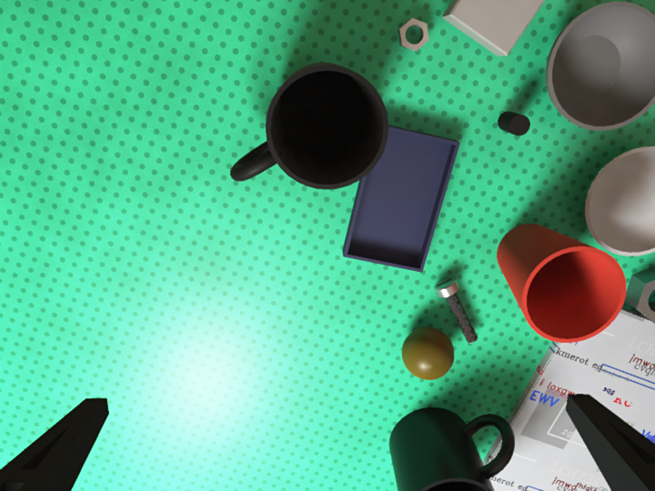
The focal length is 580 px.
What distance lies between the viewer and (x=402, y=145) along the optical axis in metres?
0.439

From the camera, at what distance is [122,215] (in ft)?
1.486

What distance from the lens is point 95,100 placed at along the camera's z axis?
425 millimetres

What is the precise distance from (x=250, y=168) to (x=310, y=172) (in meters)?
0.040

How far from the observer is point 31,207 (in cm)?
44.9

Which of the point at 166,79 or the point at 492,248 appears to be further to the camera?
the point at 492,248

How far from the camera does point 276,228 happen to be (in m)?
0.460

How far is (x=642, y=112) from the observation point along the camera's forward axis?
16.03 inches

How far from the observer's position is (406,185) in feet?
1.471

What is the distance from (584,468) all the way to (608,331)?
13.9 cm

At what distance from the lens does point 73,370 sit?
49.4cm

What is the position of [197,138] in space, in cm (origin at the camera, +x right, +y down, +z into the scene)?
(-9.7, -8.0, 43.6)

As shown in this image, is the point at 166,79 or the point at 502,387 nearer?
the point at 166,79

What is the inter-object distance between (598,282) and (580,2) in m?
0.200

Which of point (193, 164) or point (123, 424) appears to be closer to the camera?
point (193, 164)

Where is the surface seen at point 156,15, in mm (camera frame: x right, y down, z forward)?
(-120, -162, 408)

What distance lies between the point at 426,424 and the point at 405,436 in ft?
0.069
